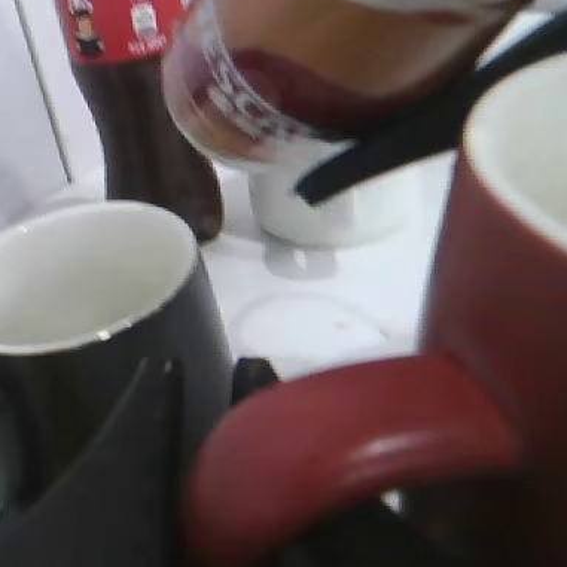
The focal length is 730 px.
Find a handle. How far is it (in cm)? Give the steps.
Location: (313, 447)
Opposite edges: (185, 521), (478, 389)
Apparent size = sqrt((478 - 185)^2 + (521 - 389)^2) = 321 px
Physical size ≈ 3.1 cm
Distance = focal length * physical size / apparent size = 730 * 3.1 / 321 = 7.0 cm
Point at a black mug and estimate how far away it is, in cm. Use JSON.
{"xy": [88, 290], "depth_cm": 23.9}
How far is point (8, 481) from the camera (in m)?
0.202
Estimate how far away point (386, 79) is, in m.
0.129
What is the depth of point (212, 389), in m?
0.209
